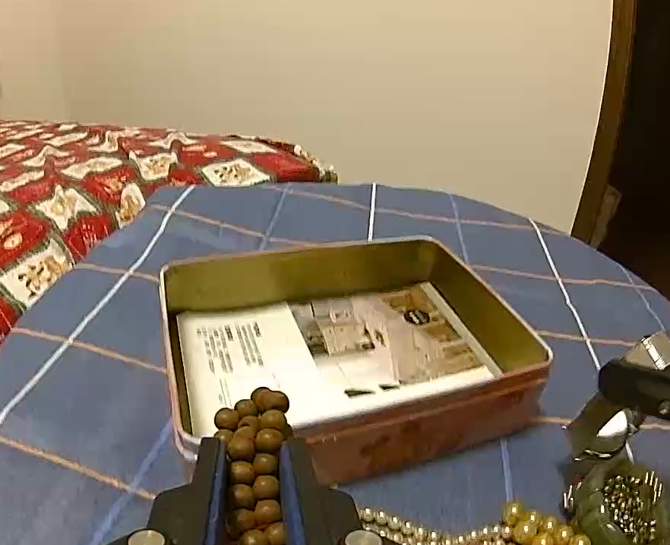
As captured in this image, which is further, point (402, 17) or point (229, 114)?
point (229, 114)

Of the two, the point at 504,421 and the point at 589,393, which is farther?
the point at 589,393

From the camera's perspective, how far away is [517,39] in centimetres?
119.1

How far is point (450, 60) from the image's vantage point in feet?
4.316

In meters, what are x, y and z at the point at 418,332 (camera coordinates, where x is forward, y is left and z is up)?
(0.324, -0.059, -0.041)

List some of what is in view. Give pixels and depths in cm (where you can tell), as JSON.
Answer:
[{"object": "open pink tin", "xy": [434, 431], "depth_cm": 21.8}, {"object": "brown wooden bead string", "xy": [261, 522]}]

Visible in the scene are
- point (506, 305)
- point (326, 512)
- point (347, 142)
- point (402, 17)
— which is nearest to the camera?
point (326, 512)

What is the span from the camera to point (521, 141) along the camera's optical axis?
1.332 m

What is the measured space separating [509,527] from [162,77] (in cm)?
207.5

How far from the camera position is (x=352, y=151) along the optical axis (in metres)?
1.620

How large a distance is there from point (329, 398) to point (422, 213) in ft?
0.961

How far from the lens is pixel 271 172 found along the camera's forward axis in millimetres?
620

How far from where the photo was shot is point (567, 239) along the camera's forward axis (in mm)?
486

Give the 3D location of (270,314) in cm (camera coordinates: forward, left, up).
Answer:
(32.8, 4.6, -3.0)

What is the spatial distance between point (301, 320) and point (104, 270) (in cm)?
17.1

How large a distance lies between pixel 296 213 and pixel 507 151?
1121 mm

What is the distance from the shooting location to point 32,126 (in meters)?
0.964

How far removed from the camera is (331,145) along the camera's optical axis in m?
1.644
